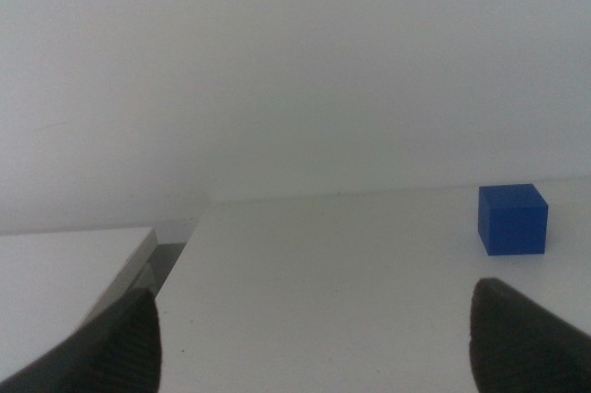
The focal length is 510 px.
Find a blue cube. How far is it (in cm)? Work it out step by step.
Pixel: (513, 204)
Endpoints: (513, 185), (513, 254)
Apparent size = 254 - 185 = 69 px
Actual size ≈ 6.8 cm
Depth = focal length * actual size / apparent size = 510 * 6.8 / 69 = 50.3 cm
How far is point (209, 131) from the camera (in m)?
0.63
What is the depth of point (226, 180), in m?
0.66
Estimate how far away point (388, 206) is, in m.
0.60
